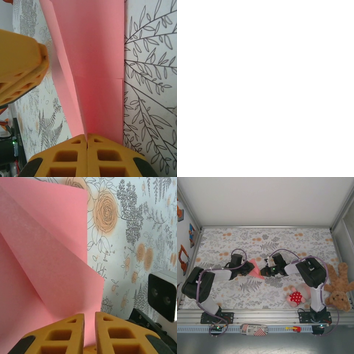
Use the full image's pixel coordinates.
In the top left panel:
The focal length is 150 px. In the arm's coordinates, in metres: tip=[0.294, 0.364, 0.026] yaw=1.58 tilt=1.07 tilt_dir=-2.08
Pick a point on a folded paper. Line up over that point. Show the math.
Folded paper: at (93, 55)
Going straight down, the gripper lands at: (100, 137)
Error right in the picture: about -0.001 m
Error up in the picture: about 0.056 m
Picture right, in the arm's axes = (cos(yaw), sin(yaw)) = (cos(1.58), sin(1.58)) = (-0.009, 1.000)
Picture up, in the arm's axes = (-sin(yaw), cos(yaw)) = (-1.000, -0.009)
Move = error right * picture right + error up * picture up = -0.001 * (-0.009, 1.000) + 0.056 * (-1.000, -0.009) = (-0.056, -0.002) m
New position = tip + move = (0.294, 0.364) + (-0.056, -0.002) = (0.238, 0.362) m
Distance to move = sqrt((-0.056)^2 + (-0.002)^2) = 0.056 m
Already lined up (within 0.02 m)? 0.056 >= 0.02, so no
